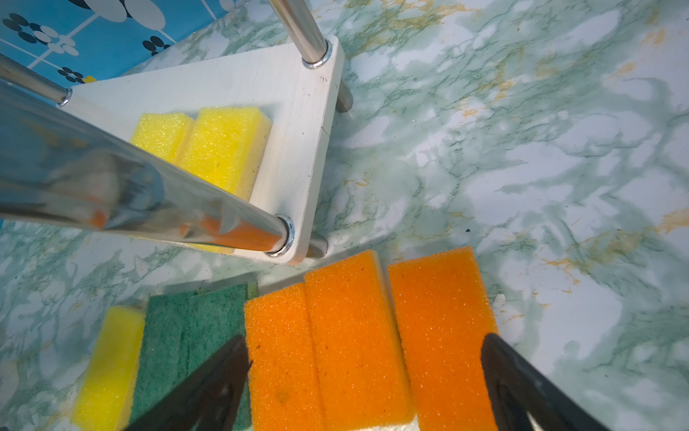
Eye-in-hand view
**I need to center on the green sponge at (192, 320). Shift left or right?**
left

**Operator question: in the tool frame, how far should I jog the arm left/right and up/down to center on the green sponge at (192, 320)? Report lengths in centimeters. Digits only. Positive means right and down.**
(-17.4, 12.0)

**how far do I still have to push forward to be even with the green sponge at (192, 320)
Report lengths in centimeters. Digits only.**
11.2

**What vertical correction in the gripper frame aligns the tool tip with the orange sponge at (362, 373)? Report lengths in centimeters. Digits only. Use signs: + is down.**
9.7

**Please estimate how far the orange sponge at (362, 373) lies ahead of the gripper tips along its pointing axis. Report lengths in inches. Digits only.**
1.9

